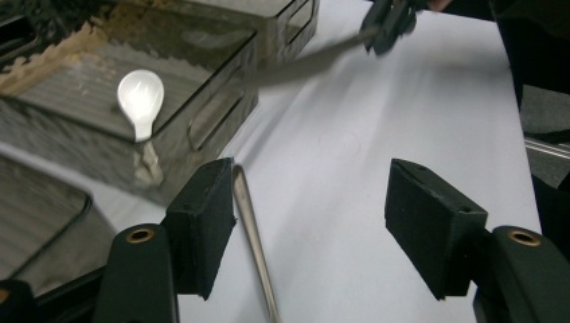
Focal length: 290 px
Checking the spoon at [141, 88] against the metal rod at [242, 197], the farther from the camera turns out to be the spoon.
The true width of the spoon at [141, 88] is 4.0 centimeters.
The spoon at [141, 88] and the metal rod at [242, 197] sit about 16.0 centimeters from each other.
